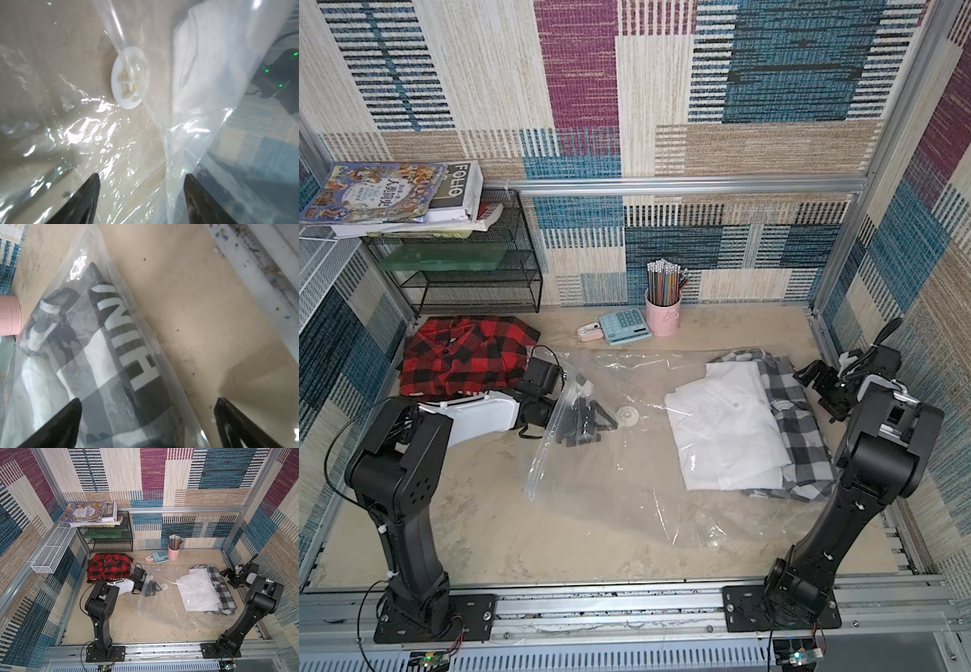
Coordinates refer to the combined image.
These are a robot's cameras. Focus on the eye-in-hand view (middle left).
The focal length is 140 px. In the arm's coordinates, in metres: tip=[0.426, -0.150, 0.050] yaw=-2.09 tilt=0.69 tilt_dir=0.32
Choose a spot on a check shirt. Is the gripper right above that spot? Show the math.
Check shirt: pixel (102, 357)
Spot straight below the gripper: (148, 409)
Error right in the picture ≈ -0.041 m
Error up in the picture ≈ 0.030 m
Picture right, in the arm's axes = (cos(yaw), sin(yaw)) = (cos(-2.09), sin(-2.09)) = (-0.496, -0.868)
Picture up, in the arm's axes = (-sin(yaw), cos(yaw)) = (0.868, -0.496)
Move = error right × picture right + error up × picture up = -0.041 × (-0.496, -0.868) + 0.030 × (0.868, -0.496) = (0.046, 0.021) m
New position = tip + move = (0.426, -0.150) + (0.046, 0.021) = (0.472, -0.129) m
Length of the move = √(0.046² + 0.021²) = 0.051 m
Lined up (within 0.02 m)? 0.051 ≥ 0.02, so no
